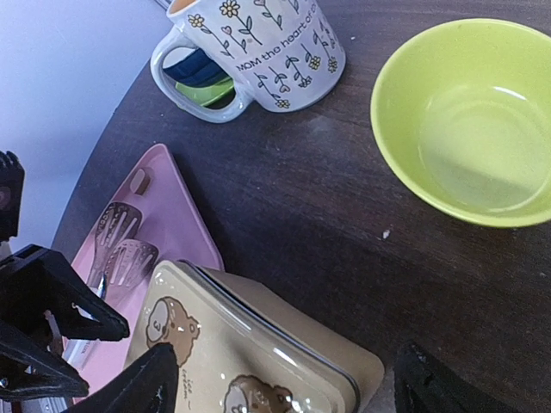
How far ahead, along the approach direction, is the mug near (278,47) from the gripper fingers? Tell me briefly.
Around 0.129 m to go.
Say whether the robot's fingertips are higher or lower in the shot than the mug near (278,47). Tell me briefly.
In the shot, the robot's fingertips appear lower than the mug near (278,47).
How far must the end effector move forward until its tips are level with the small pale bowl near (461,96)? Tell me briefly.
It's 0.092 m.
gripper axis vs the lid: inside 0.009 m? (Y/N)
N
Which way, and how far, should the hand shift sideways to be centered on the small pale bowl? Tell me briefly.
Best guess: 0.105 m right.
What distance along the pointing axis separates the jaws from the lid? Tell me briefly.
0.006 m forward.
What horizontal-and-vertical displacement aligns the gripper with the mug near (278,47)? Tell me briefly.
Adjust 0.003 m left and 0.111 m up.
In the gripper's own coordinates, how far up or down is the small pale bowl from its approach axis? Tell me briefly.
Looks like 0.089 m up.
